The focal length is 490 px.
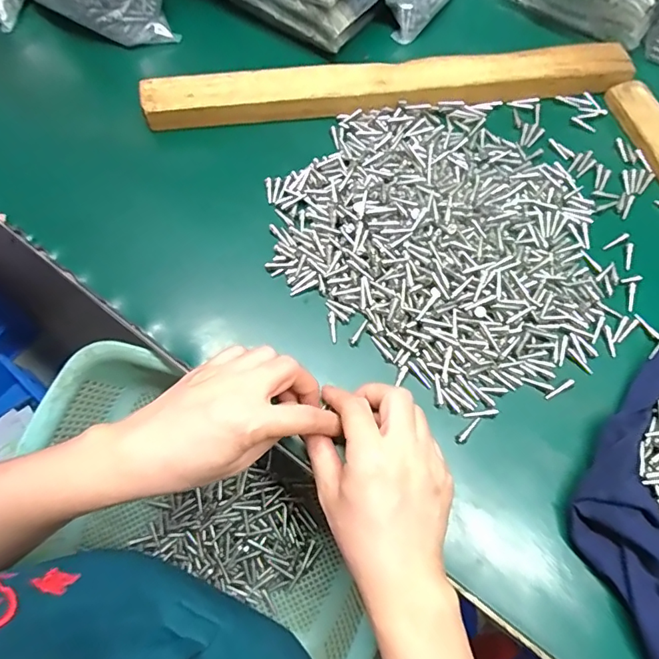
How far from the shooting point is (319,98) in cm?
43.9

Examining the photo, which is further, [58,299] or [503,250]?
[58,299]

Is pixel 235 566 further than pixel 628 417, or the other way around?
pixel 235 566

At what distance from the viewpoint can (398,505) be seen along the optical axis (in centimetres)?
28.3

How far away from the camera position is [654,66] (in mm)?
484

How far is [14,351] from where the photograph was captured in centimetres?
109.0

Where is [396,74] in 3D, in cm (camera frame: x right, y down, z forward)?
(6.2, -23.5, 44.9)

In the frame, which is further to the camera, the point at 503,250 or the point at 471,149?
the point at 471,149

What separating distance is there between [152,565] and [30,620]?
0.220ft

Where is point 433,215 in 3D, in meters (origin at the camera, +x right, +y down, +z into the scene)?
(0.083, -0.091, 0.389)

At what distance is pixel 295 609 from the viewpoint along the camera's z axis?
42.0 centimetres

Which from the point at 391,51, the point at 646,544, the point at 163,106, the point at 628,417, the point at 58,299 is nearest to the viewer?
the point at 646,544

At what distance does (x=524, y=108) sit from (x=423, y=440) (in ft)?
1.13

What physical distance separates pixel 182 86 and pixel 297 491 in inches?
14.91

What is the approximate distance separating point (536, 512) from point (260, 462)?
228 millimetres

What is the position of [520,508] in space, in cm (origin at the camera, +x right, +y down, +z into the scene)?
(13.0, 12.2, 33.1)

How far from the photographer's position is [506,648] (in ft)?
1.38

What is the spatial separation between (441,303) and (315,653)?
11.90 inches

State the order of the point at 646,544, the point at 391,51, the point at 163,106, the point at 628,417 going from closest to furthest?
the point at 646,544, the point at 628,417, the point at 163,106, the point at 391,51

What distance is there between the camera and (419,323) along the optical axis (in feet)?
1.20

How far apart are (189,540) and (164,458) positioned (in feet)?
0.60

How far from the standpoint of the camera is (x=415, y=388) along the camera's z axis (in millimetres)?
360

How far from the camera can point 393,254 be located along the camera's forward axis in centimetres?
37.8
